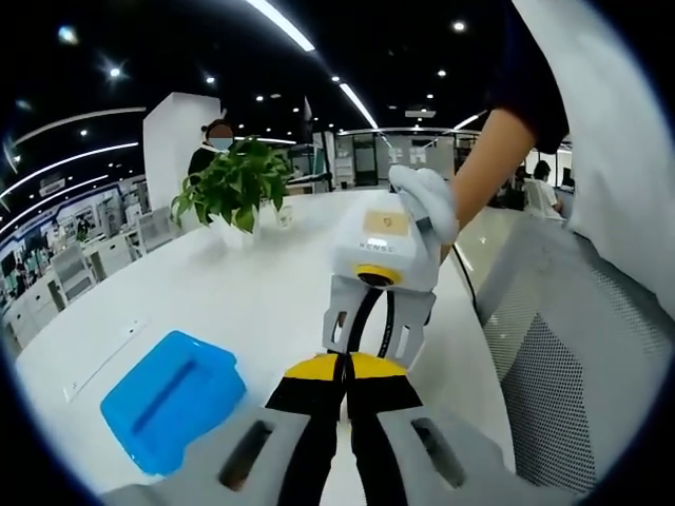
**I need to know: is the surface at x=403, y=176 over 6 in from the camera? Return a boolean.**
False

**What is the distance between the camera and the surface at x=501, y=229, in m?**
3.163 m

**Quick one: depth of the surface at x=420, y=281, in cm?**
13.3 cm

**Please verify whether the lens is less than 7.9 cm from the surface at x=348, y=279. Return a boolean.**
False

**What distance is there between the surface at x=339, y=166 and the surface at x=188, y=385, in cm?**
583.2 cm

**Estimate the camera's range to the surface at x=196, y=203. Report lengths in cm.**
53.7 cm

